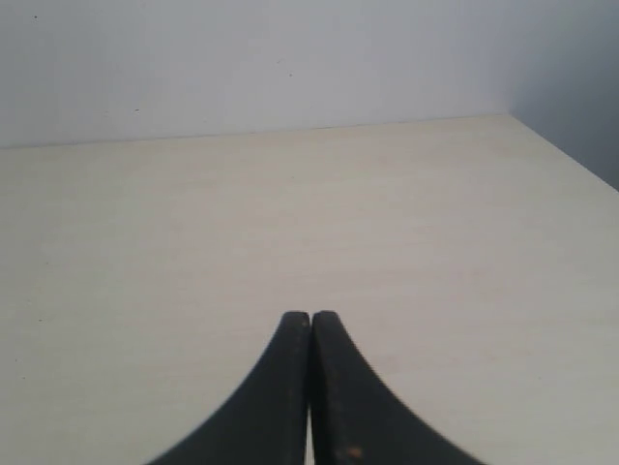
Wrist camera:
Operator: Could you check if the point at (94,331) is closer to the camera than 100 millimetres?
Robot: no
Operator: Could you check if the point at (352,28) is closer to the camera than 400 millimetres?
Robot: no
Operator: Could you check if the point at (518,400) is closer to the camera than 400 millimetres?
Robot: yes
Operator: Could you check if the point at (218,189) is closer to the camera than 700 millimetres?
Robot: yes
Operator: Could you check if the point at (490,348) is closer to the camera than 650 millimetres?
Robot: yes
Operator: Could you check if the point at (86,224) is closer to the camera than 600 millimetres?
Robot: yes
